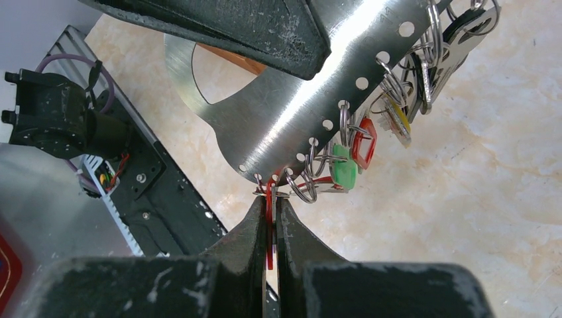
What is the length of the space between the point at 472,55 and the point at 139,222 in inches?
17.82

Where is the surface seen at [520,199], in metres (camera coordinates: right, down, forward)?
(0.212, 0.034, 0.251)

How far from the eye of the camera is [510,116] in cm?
26.4

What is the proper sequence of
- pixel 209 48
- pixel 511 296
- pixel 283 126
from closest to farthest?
pixel 283 126, pixel 511 296, pixel 209 48

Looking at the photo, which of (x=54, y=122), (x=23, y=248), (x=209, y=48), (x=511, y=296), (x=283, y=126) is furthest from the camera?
(x=23, y=248)

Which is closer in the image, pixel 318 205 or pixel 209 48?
pixel 318 205

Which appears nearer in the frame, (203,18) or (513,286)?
(203,18)

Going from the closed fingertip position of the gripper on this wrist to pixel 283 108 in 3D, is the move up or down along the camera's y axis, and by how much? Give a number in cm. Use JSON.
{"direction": "up", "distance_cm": 4.1}

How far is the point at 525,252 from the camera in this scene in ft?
0.80

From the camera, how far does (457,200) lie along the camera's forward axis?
0.880 feet

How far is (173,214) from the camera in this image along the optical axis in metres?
0.39

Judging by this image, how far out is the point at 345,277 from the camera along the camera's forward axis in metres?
0.03

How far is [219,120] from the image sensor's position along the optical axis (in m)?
0.13

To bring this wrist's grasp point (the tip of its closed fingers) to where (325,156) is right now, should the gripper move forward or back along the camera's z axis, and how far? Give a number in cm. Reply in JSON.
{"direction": "back", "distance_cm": 2.5}

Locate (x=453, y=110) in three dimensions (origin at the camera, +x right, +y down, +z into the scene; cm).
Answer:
(17.2, -5.0, 28.3)

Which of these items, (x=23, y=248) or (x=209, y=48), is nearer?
(x=209, y=48)

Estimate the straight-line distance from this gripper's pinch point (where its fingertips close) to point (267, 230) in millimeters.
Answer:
46

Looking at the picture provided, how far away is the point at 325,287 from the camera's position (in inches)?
1.24

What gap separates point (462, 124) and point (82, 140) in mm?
423

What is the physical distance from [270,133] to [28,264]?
582 mm

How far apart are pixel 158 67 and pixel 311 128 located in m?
0.42

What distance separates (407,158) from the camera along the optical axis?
0.29 metres

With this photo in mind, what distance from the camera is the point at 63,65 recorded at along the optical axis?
54.0 centimetres

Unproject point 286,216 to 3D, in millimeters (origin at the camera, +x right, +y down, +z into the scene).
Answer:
(2, 21, 108)

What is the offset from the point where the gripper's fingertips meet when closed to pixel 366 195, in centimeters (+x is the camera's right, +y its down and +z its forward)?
(9.3, 1.6, 15.1)

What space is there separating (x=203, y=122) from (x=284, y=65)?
0.32 meters

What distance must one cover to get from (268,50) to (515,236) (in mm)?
279
